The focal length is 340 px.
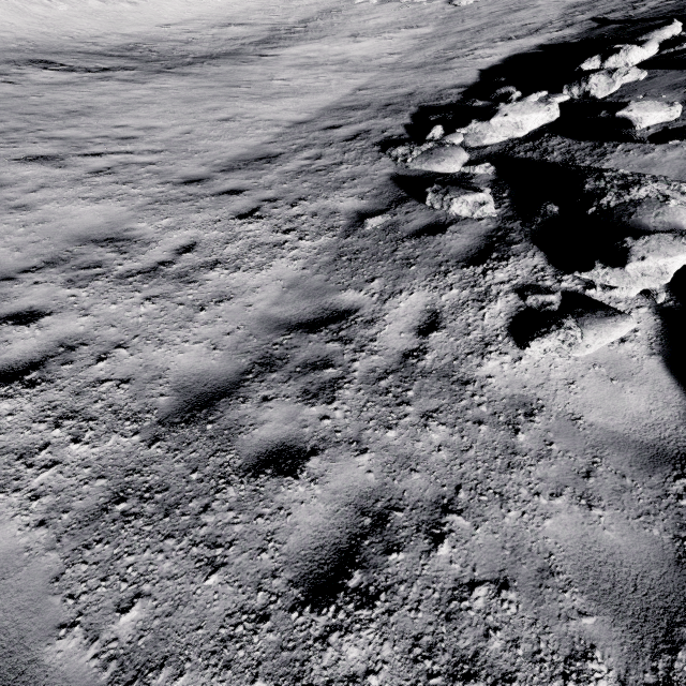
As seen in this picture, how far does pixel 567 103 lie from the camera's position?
7.80m

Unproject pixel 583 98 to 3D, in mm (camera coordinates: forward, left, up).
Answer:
(7758, -5443, 5540)

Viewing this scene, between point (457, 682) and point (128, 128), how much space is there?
1282 cm

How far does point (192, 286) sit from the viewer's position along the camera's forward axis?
510cm

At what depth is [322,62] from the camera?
47.1ft

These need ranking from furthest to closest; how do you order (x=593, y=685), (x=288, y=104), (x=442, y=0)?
(x=442, y=0)
(x=288, y=104)
(x=593, y=685)

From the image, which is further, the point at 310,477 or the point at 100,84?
the point at 100,84

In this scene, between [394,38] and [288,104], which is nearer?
[288,104]

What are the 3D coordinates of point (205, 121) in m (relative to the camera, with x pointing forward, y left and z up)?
(9.90, 3.97, 6.39)

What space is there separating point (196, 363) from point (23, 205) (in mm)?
5679

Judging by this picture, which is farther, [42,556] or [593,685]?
[42,556]

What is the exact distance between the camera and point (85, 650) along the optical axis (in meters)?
2.34

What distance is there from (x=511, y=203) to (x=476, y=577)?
5.33 m

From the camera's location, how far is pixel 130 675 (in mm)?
2238

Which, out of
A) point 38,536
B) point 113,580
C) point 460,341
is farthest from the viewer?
point 460,341

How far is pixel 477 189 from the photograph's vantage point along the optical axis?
600 centimetres

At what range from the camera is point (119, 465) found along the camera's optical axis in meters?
3.27

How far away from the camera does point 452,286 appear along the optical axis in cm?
450

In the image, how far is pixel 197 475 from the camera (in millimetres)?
3174

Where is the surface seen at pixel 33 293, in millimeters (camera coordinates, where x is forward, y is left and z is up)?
(4859, 4381, 706)

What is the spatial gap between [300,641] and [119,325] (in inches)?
162

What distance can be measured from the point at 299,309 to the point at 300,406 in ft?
5.12

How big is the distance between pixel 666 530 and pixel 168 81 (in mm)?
17557
